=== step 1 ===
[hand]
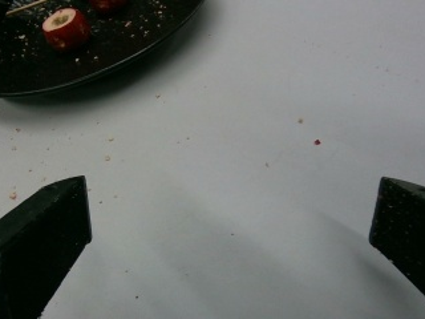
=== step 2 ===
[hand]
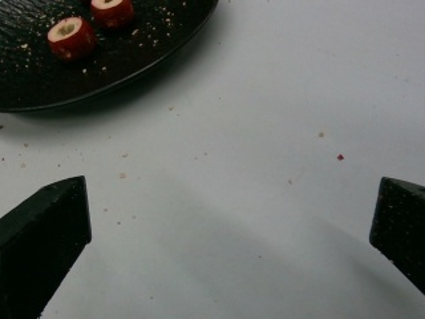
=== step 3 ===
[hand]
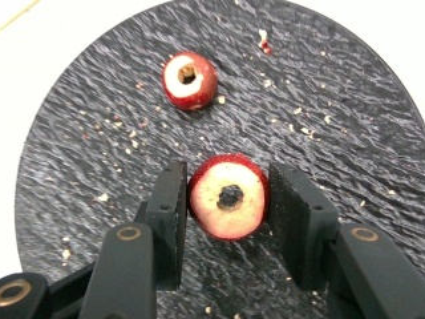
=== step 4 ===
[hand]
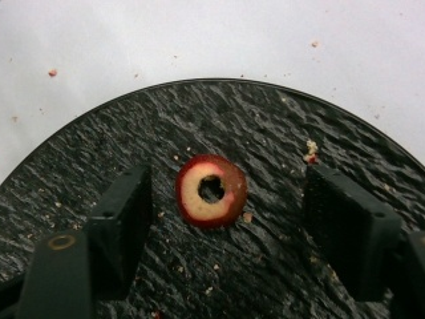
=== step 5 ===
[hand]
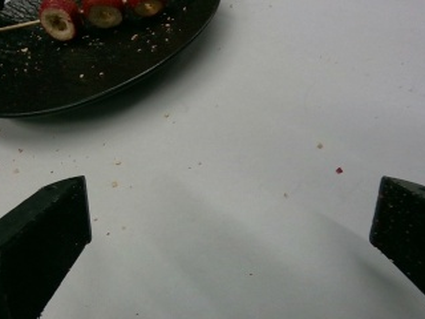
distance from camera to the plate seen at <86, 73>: 18.7 centimeters
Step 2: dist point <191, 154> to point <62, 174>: 7.4 centimeters
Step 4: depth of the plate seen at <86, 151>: 12.5 centimeters
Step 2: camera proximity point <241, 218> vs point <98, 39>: Point <241, 218>
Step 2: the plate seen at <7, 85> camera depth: 18.7 centimeters
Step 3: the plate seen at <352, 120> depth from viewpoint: 14.2 centimeters
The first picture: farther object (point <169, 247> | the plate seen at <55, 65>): The plate seen at <55, 65>
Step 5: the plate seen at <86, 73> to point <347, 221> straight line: 17.4 centimeters
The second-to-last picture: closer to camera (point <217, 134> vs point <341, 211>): Point <341, 211>
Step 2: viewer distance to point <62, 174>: 15.6 centimeters
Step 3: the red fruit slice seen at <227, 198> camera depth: 10.6 centimeters
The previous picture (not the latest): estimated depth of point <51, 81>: 15.6 centimeters
